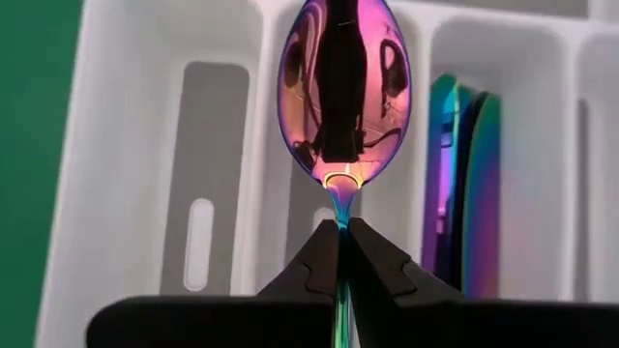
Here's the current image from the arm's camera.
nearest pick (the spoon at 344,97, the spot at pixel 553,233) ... the spoon at 344,97
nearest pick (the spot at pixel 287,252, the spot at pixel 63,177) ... the spot at pixel 63,177
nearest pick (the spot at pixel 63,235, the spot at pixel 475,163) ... the spot at pixel 63,235
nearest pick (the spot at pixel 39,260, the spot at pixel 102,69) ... the spot at pixel 102,69
